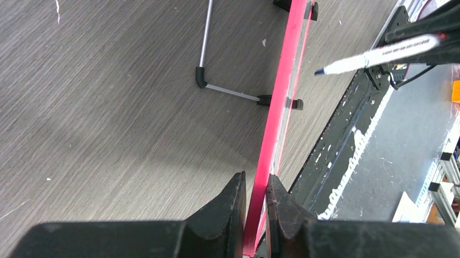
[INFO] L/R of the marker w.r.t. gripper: right
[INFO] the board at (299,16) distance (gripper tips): 86 millimeters
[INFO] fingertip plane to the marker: 76 millimeters
